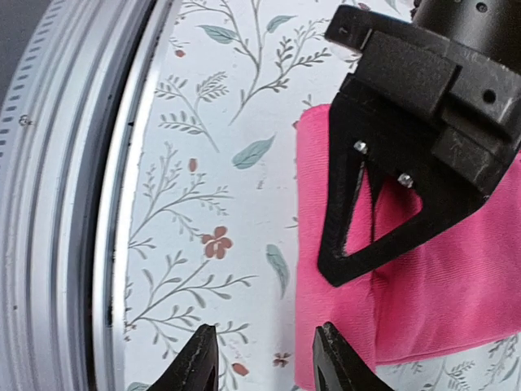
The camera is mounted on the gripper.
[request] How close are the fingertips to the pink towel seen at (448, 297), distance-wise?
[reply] I estimate 10.3 cm.
